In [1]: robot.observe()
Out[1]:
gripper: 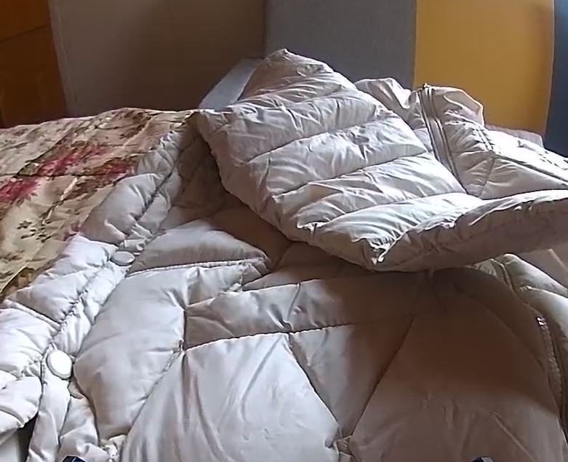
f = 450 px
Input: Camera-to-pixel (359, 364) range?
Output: 8.4 in
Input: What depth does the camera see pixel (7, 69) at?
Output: 46.6 in
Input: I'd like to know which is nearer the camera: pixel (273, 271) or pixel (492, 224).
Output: pixel (492, 224)
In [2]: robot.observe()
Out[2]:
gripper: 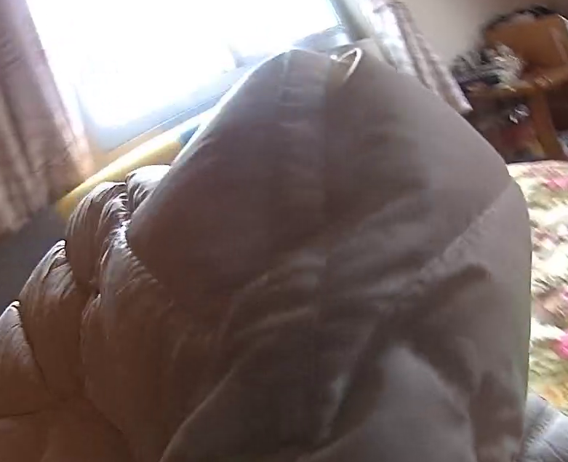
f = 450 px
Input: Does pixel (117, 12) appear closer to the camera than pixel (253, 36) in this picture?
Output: yes
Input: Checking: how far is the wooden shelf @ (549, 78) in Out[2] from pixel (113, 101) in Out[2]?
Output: 69.6 in
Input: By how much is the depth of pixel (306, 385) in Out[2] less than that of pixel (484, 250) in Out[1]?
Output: 5.8 in
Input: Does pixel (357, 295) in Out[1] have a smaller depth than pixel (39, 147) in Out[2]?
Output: yes
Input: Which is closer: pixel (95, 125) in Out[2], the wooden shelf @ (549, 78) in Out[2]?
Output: pixel (95, 125) in Out[2]
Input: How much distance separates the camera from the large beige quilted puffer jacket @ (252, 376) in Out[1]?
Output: 8.0 in
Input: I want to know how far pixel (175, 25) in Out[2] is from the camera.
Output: 61.9 in
